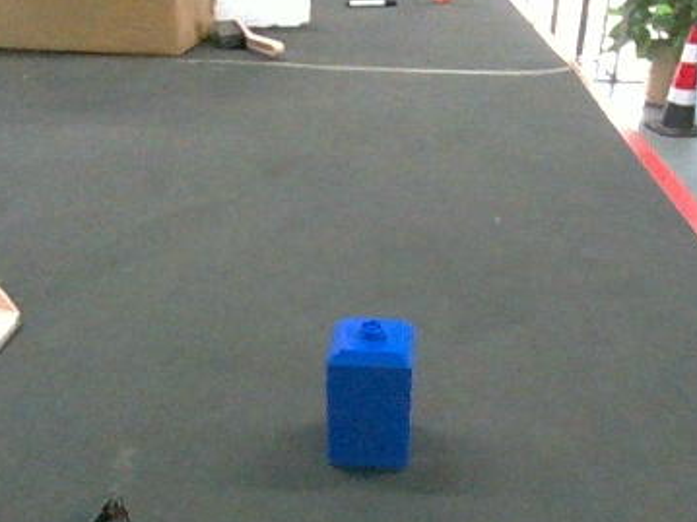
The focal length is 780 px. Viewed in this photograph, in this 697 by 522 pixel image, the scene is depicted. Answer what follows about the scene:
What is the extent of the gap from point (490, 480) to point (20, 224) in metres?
0.55

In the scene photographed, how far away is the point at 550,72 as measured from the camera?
143.4 centimetres

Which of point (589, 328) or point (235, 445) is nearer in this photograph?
point (235, 445)

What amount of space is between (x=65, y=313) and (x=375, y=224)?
0.31 m

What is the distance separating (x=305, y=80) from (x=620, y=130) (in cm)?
52.0

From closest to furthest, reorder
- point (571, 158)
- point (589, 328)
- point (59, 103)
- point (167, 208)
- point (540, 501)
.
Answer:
point (540, 501)
point (589, 328)
point (167, 208)
point (571, 158)
point (59, 103)

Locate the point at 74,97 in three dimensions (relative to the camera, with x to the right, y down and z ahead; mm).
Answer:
(-408, -240, 1213)

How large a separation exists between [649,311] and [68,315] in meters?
0.46

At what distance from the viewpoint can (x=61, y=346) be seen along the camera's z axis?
0.55 m

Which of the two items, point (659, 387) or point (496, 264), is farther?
point (496, 264)

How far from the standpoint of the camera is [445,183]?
35.30 inches

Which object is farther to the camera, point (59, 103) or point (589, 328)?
point (59, 103)

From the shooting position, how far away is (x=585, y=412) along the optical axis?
479 millimetres

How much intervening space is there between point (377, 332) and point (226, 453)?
11.5 cm

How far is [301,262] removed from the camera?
0.69m

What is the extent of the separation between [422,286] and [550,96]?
0.73 metres

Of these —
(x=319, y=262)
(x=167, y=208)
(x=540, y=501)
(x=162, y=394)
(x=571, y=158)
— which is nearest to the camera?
(x=540, y=501)

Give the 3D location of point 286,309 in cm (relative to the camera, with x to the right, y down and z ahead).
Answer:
(-4.8, 3.9, 60.5)

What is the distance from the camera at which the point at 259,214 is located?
798 millimetres

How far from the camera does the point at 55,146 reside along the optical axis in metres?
1.00

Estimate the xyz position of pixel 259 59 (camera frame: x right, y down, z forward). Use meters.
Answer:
(-0.163, -0.368, 1.492)

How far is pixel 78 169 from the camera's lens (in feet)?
3.01

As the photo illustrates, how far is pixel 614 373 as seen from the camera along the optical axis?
1.720 feet
